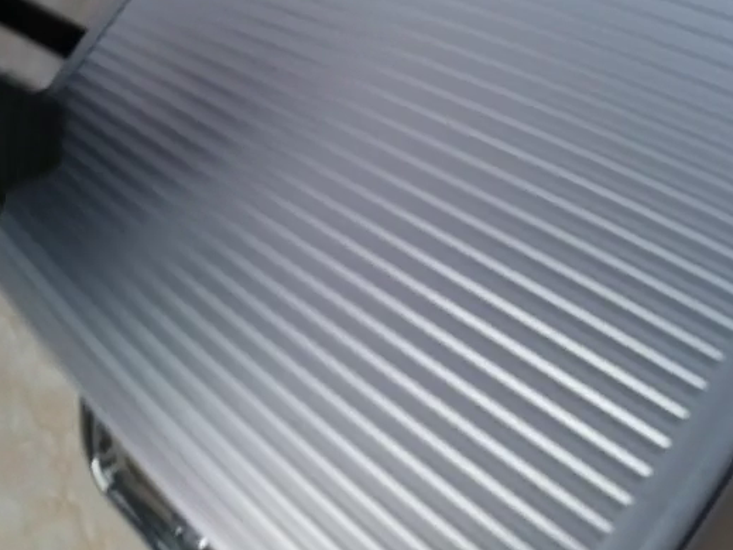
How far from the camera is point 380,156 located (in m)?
0.145

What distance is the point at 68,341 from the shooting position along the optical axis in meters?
0.157

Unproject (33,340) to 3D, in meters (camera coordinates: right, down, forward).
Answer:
(-0.129, 0.025, 0.263)

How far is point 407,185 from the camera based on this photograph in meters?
0.141

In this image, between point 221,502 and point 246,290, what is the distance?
4.3 centimetres

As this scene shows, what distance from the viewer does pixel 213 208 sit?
15.4 centimetres

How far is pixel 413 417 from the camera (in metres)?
0.123

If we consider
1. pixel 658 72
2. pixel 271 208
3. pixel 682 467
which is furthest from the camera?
pixel 271 208

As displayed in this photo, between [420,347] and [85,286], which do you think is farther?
[85,286]

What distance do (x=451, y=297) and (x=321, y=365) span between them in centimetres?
2.7

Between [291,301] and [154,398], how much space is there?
3.6cm

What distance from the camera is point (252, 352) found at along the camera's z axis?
0.465ft

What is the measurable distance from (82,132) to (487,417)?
0.435 ft

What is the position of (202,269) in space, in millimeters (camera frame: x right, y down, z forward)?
(-35, -1, 152)

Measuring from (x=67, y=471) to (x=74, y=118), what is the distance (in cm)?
12.1

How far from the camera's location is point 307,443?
129mm

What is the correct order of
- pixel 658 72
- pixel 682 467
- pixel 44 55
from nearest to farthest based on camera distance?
1. pixel 682 467
2. pixel 658 72
3. pixel 44 55

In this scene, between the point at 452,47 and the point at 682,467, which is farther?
the point at 452,47

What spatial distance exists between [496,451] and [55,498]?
179 mm

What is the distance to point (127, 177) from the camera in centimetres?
16.9

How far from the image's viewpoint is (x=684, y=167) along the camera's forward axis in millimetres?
117

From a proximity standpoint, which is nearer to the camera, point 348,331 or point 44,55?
point 348,331

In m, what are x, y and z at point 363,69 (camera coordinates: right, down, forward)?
(-0.001, -0.044, 0.152)
